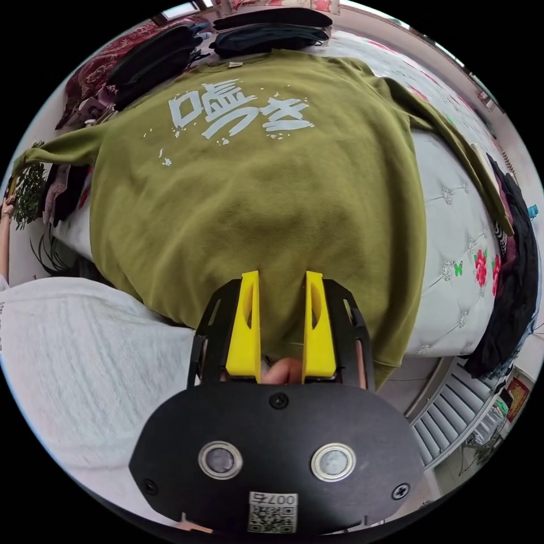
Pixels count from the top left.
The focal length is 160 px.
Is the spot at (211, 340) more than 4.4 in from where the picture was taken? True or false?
false
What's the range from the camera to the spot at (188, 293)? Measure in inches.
7.0
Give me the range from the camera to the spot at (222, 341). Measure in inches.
2.8
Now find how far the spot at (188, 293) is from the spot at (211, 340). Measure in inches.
5.0
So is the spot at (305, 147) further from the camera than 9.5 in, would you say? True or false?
false
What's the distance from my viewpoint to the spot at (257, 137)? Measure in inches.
6.2
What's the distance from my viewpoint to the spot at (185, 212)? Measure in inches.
6.8
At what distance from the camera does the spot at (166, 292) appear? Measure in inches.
7.0
